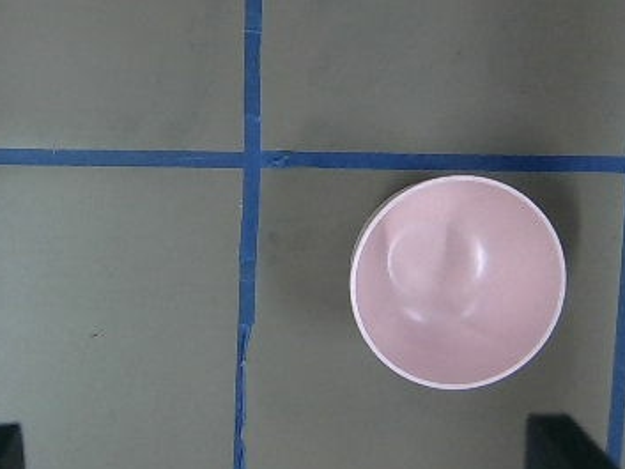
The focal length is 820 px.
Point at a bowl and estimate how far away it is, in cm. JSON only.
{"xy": [459, 280], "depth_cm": 50.0}
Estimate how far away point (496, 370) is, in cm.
46.4
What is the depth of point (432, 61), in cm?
49.0
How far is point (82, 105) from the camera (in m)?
0.48
